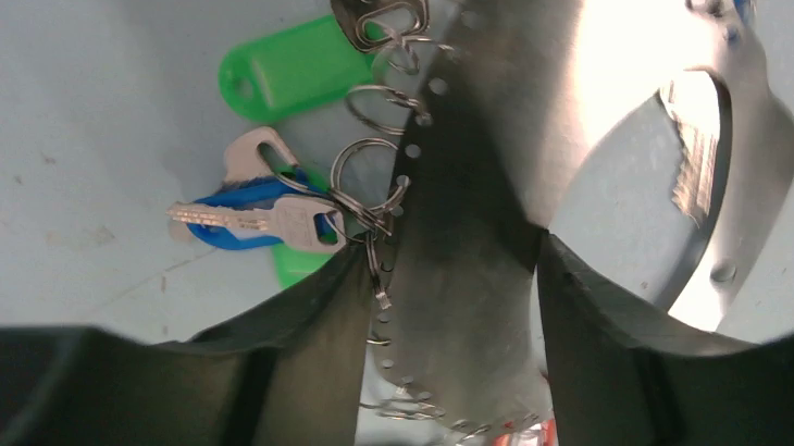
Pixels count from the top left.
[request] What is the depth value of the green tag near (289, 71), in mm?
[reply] approx. 132 millimeters
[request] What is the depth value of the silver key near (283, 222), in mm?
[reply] approx. 146 millimeters
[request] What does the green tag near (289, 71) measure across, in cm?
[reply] approx. 2.2 centimeters
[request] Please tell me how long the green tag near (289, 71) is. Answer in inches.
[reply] approx. 1.6 inches
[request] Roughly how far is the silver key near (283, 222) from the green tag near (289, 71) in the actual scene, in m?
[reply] approx. 0.047 meters
